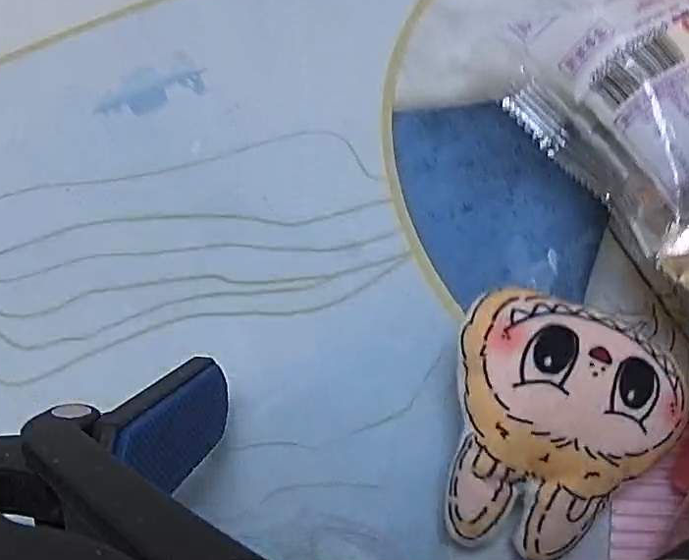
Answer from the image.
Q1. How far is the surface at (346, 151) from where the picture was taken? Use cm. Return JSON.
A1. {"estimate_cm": 21.0}

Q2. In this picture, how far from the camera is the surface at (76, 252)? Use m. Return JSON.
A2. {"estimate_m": 0.195}

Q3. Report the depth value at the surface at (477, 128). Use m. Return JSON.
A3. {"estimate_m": 0.215}

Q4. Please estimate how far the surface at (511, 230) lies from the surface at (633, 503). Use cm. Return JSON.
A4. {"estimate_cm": 8.2}

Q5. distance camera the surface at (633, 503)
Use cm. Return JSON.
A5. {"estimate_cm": 15.3}

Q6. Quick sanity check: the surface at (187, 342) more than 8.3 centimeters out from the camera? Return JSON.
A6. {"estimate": true}

